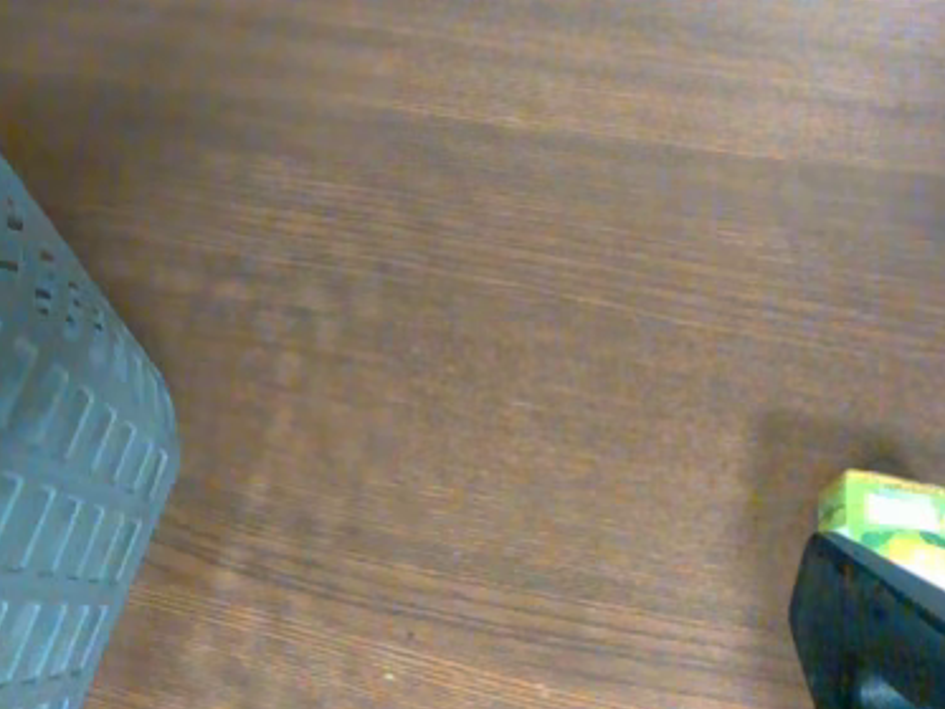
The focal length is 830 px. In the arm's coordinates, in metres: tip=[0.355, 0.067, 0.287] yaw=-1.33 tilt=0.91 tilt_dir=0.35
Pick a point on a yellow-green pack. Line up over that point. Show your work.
Yellow-green pack: pixel (925, 522)
Spot straight below the gripper: (480, 657)
Offset right in the picture ~ 0.177 m
Offset up in the picture ~ 0.047 m
Picture right, in the arm's axes = (cos(yaw), sin(yaw)) = (cos(-1.33), sin(-1.33)) = (0.238, -0.971)
Picture up, in the arm's axes = (-sin(yaw), cos(yaw)) = (0.971, 0.238)
Move = offset right * picture right + offset up * picture up = 0.177 * (0.238, -0.971) + 0.047 * (0.971, 0.238) = (0.088, -0.161) m
New position = tip + move = (0.355, 0.067) + (0.088, -0.161) = (0.443, -0.094) m
Length of the move = sqrt(0.088**2 + (-0.161)**2) = 0.183 m
Lined up already (within 0.02 m)? 0.183 >= 0.02, so no
